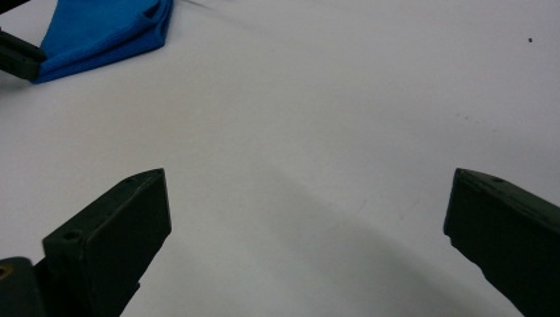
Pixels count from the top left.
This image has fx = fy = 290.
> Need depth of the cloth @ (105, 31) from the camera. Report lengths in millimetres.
About 304 mm.
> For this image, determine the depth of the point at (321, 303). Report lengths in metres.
About 0.124 m.
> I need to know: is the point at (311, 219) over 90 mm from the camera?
Yes.
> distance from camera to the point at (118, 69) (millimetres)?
About 278 mm.
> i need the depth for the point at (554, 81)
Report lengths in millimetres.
About 166 mm.
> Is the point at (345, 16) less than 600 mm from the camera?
Yes.
